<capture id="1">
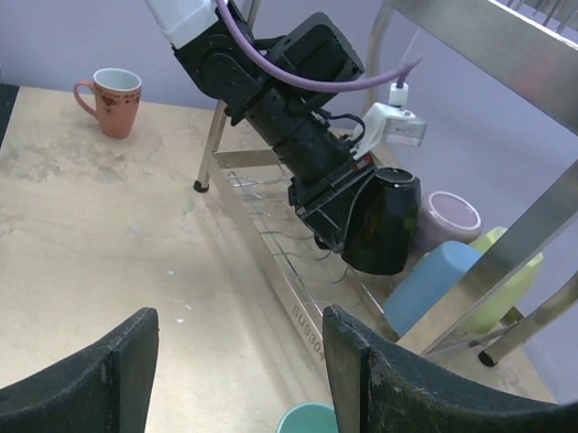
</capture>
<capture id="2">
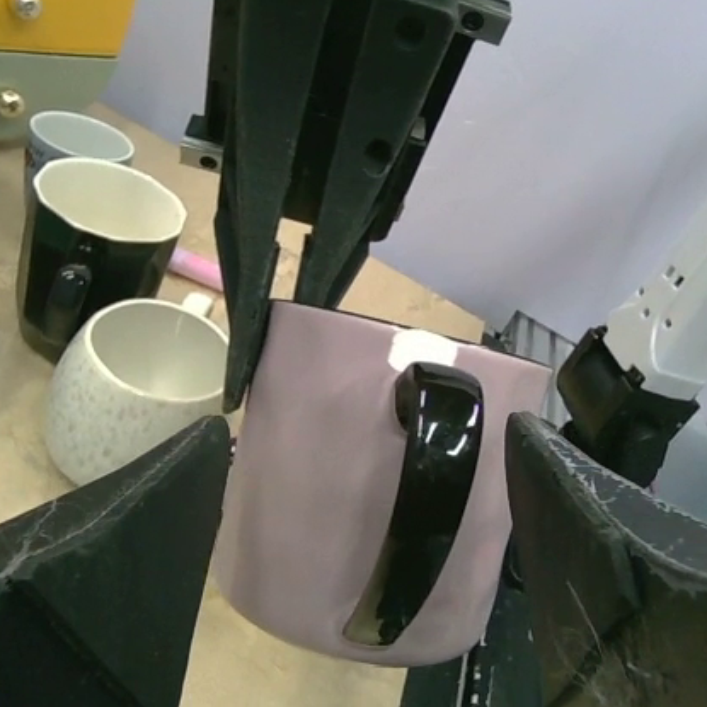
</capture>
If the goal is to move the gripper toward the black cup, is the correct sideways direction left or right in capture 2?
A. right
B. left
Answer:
B. left
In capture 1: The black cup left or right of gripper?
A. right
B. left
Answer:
A. right
